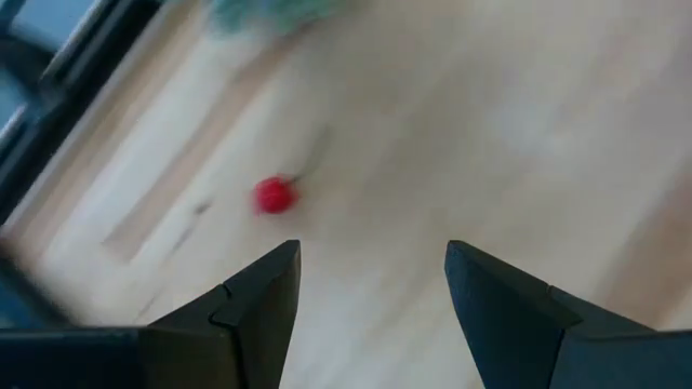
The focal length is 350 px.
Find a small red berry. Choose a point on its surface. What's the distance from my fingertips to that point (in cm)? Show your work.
Where the fingertips would meet: pixel (381, 259), depth ≈ 11.0 cm
Small red berry: pixel (275, 195), depth ≈ 21.1 cm
Ahead = object depth − fingertip depth = 21.1 − 11.0 = 10.1 cm
Right of the fingertips ≈ -5.4 cm
Down from the fingertips ≈ -2.1 cm
Straight-line distance = √(ahead² + right² + down²) = √(10.1² + (-5.4)² + (-2.1)²) = 11.6 cm
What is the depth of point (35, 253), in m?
0.250
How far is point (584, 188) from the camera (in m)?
0.200
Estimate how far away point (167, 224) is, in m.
0.235
